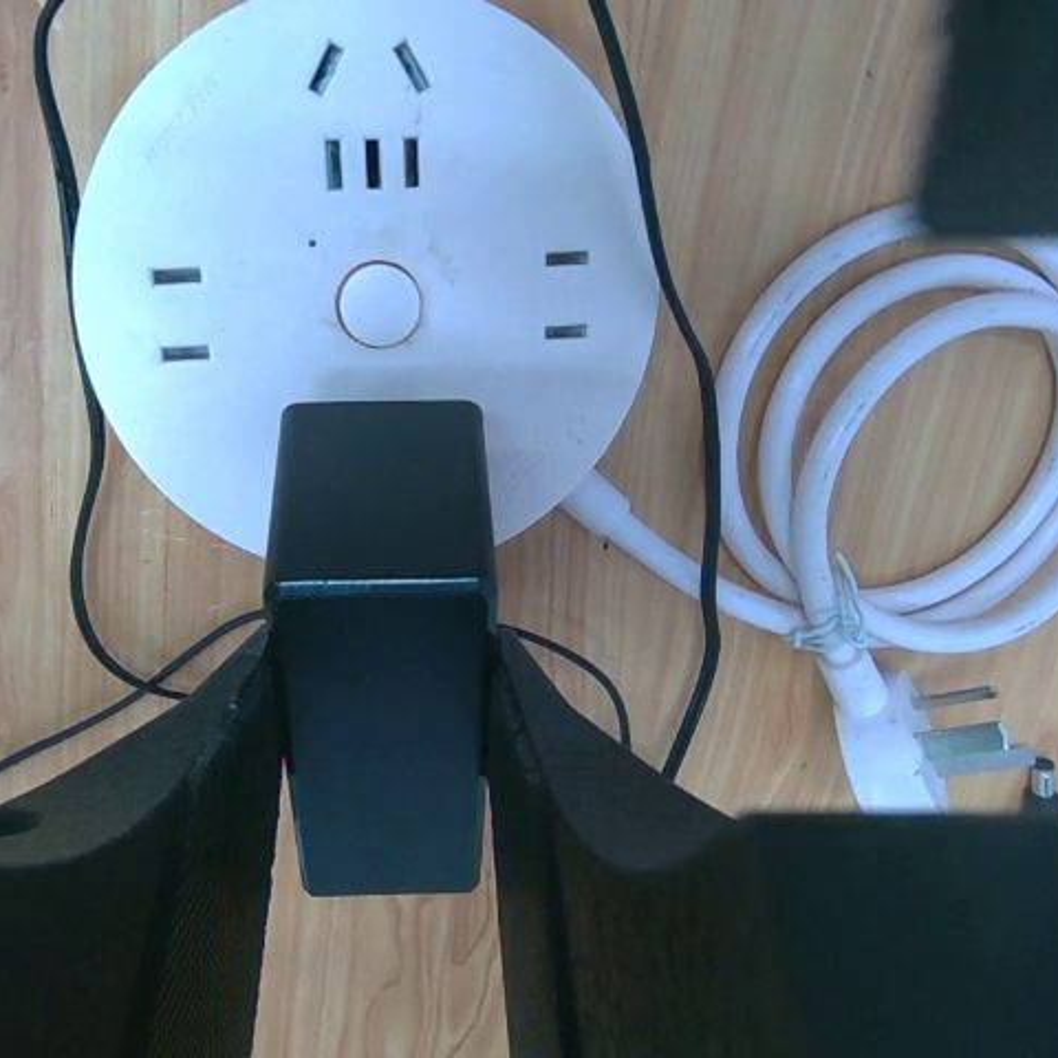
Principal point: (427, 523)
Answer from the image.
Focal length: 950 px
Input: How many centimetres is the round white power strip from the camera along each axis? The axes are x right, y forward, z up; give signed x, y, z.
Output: (-1.1, 16.0, 4.0)
